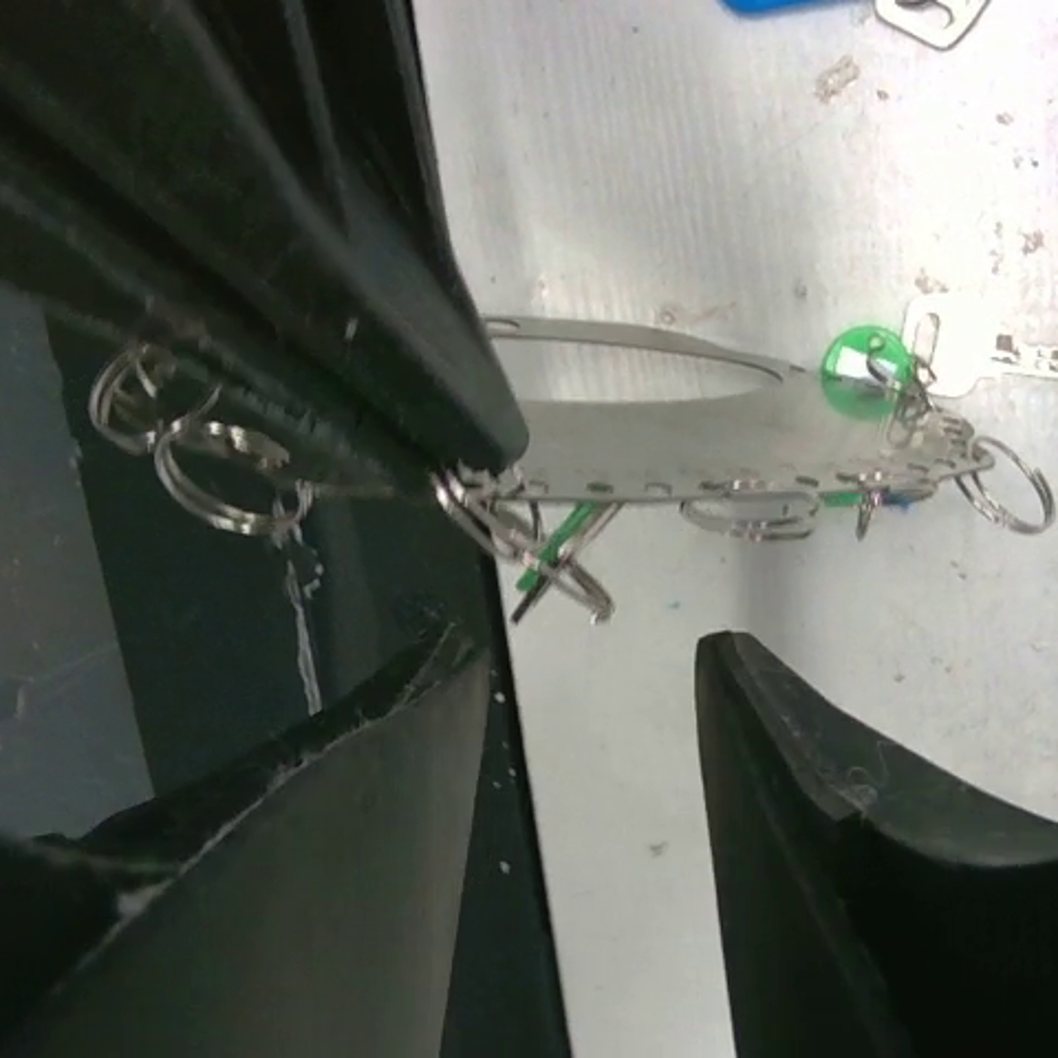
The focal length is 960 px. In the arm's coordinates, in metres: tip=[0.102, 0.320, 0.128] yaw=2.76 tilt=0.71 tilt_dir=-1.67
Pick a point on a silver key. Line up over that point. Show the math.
Silver key: at (973, 353)
Going straight down, the gripper lands at: (698, 507)
Gap right in the image ≈ 0.070 m
Gap up in the image ≈ 0.042 m
Image right, in the arm's axes = (cos(yaw), sin(yaw)) = (cos(2.76), sin(2.76)) = (-0.928, 0.372)
Image up, in the arm's axes = (-sin(yaw), cos(yaw)) = (-0.372, -0.928)
Move = gap right * image right + gap up * image up = 0.070 * (-0.928, 0.372) + 0.042 * (-0.372, -0.928) = (-0.081, -0.013) m
Target = tip + move = (0.102, 0.320) + (-0.081, -0.013) = (0.021, 0.307) m
Distance to move = sqrt((-0.081)^2 + (-0.013)^2) = 0.082 m
Lined up before the move (within 0.02 m)? 0.082 >= 0.02, so no
